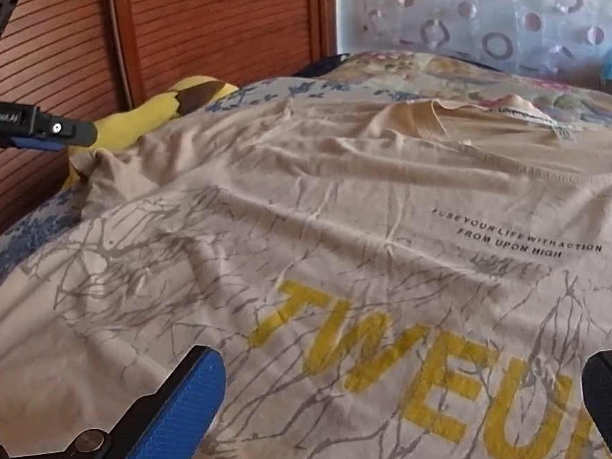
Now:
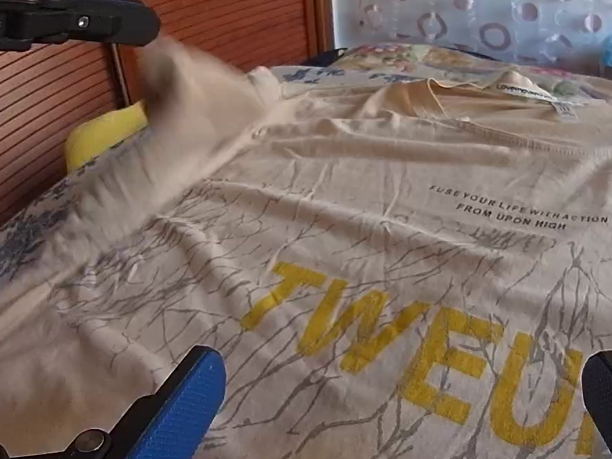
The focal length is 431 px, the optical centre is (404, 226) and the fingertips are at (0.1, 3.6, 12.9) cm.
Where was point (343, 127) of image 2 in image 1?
[348, 146]
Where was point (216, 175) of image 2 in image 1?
[224, 190]
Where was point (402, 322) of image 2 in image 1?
[403, 345]
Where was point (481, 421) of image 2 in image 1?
[475, 441]
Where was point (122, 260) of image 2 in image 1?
[129, 272]
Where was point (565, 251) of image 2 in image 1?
[560, 279]
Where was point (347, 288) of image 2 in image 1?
[351, 309]
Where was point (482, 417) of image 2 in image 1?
[476, 437]
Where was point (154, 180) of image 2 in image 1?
[161, 191]
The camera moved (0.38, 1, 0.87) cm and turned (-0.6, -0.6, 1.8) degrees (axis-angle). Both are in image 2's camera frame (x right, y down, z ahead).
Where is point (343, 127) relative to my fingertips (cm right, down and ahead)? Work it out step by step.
Same point in image 1: (348, 146)
Lens distortion: too large to triangulate
Depth by eye ≈ 30.2 cm
Right of the camera ≈ -4.4 cm
Down from the camera ≈ -7.2 cm
From the fingertips = (right, down, depth) − fingertips = (-4.4, -7.2, 30.2) − (0.1, 3.6, 12.9) = (-4.5, -10.8, 17.3) cm
Between the fingers? no
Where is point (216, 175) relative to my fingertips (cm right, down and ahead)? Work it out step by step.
Same point in image 1: (224, 190)
Lens distortion: too large to triangulate
Depth by eye ≈ 26.9 cm
Right of the camera ≈ -12.7 cm
Down from the camera ≈ -3.4 cm
From the fingertips = (right, down, depth) − fingertips = (-12.7, -3.4, 26.9) − (0.1, 3.6, 12.9) = (-12.8, -7.0, 14.0) cm
Between the fingers? no
